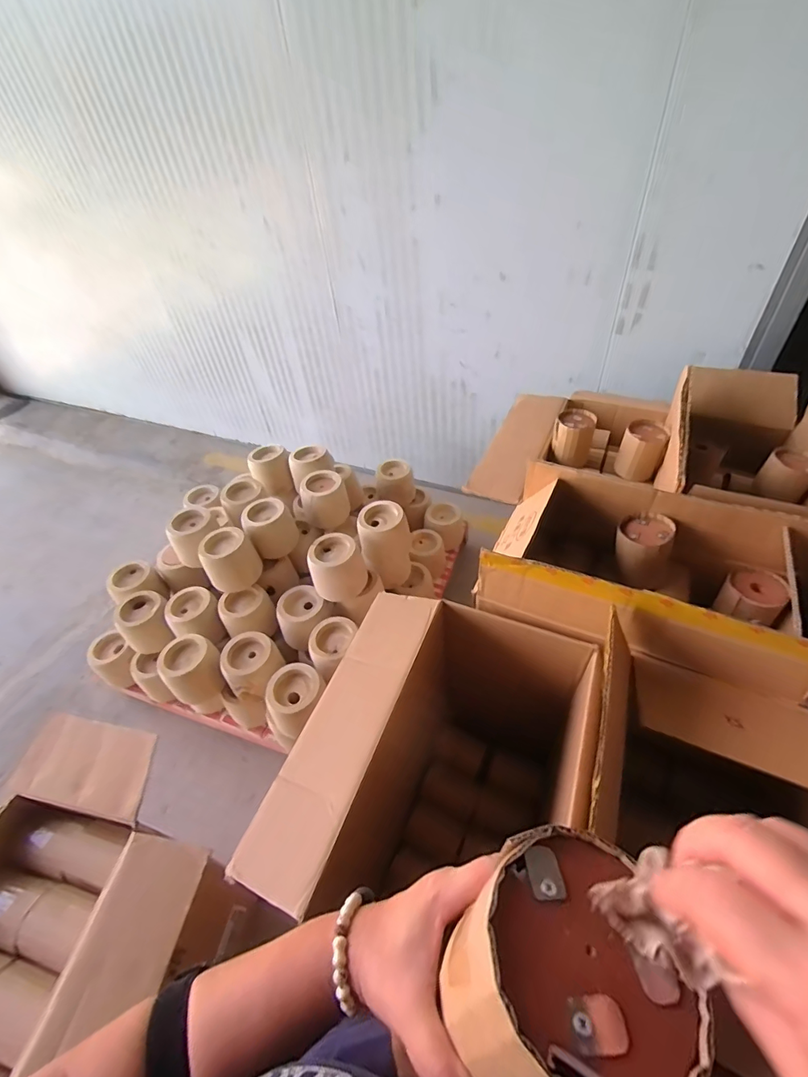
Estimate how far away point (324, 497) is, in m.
1.30
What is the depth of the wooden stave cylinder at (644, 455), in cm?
98.2
